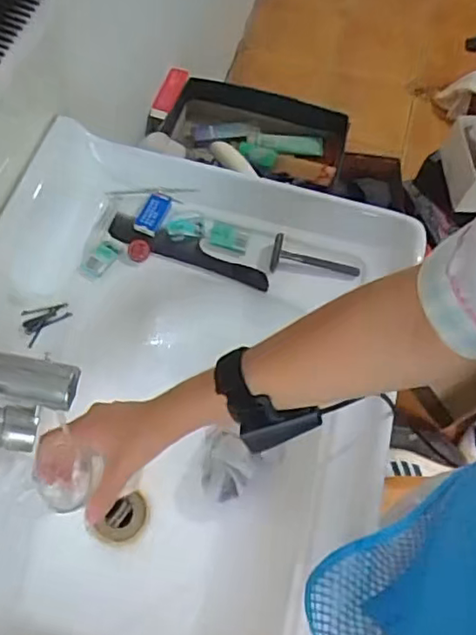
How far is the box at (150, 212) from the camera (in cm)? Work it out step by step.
Opposite edges: (164, 194), (142, 233)
Real span ≈ 5.4 cm
Span in pixels = √((164 - 142)² + (233 - 194)²) = 45 px
Focal length ≈ 590 px
Depth = focal length × real span / span in pixels = 590 × 5.4 / 45 = 70.8 cm
